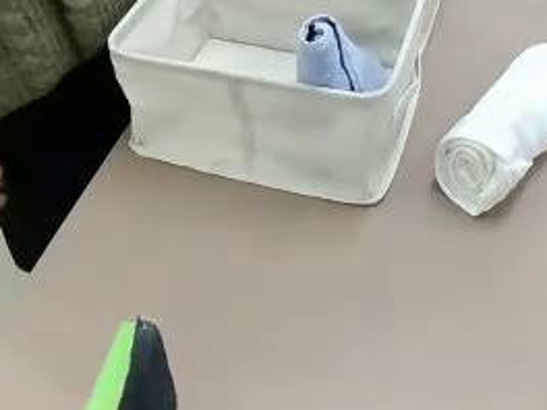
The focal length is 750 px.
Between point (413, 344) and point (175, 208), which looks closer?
point (413, 344)

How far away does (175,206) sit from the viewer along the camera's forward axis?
738mm

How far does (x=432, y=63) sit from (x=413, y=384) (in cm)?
42.0

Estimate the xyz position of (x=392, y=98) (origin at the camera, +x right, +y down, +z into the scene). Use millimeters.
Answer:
(106, -94, 658)

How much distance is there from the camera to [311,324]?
64.5 centimetres

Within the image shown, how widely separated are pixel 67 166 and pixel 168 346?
371 mm

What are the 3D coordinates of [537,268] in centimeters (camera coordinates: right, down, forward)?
(24.4, 6.3, 67.0)

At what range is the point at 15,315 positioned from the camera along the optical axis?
0.656m

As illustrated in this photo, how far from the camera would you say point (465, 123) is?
0.688 m

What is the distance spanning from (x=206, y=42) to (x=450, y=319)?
0.459 m

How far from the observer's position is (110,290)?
0.673 metres

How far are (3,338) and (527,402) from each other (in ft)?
1.484

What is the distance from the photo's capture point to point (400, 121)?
726 mm

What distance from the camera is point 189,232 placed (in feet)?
2.346

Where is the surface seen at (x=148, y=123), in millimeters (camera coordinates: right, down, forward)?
(-126, -81, 744)

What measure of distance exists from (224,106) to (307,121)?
81 millimetres

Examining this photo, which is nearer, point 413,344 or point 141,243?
point 413,344

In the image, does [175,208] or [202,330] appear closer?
[202,330]

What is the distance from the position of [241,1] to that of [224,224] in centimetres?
29.0

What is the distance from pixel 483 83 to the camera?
33.23 inches

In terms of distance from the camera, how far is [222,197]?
74.4 centimetres
